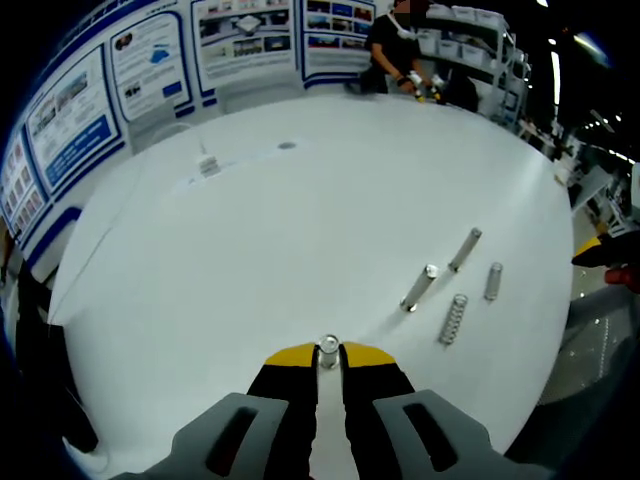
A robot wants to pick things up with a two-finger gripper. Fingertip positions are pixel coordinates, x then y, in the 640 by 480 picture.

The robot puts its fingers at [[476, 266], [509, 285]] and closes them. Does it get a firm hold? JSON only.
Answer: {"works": true}

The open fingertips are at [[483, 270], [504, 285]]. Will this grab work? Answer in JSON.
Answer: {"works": true}

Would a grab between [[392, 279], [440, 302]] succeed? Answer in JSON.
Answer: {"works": true}

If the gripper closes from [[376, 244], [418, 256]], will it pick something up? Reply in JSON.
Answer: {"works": false, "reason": "misses"}

